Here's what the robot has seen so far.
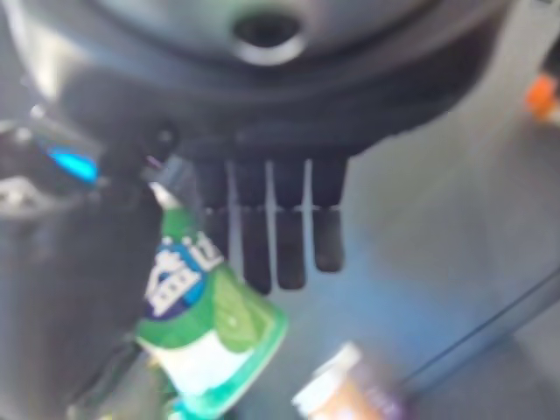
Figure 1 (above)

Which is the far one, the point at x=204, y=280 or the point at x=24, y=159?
The point at x=204, y=280.
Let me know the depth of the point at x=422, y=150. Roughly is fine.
27 cm.
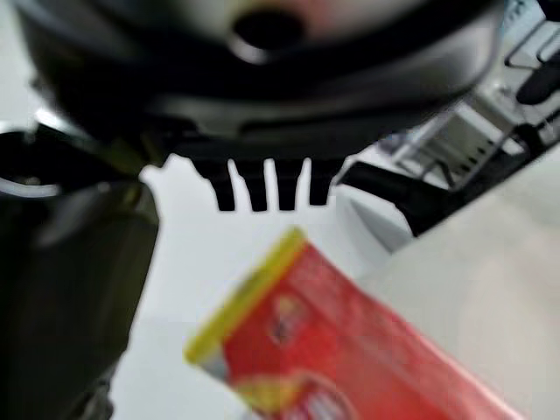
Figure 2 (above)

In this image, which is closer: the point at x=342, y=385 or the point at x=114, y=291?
The point at x=114, y=291.
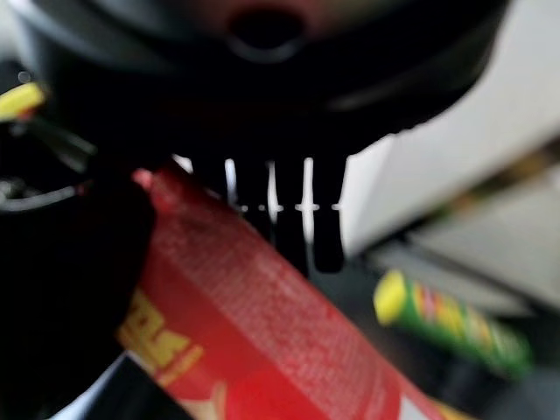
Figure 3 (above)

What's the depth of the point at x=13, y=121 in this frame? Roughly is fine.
5 cm.
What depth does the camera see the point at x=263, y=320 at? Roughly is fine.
8 cm.
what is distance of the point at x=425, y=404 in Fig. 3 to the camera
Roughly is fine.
9 cm.
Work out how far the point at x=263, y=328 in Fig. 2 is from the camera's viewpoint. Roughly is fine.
9 cm.
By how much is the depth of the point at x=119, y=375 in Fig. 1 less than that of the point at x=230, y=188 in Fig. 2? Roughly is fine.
6 cm.
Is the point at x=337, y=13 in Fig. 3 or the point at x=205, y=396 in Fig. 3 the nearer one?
The point at x=337, y=13 in Fig. 3.
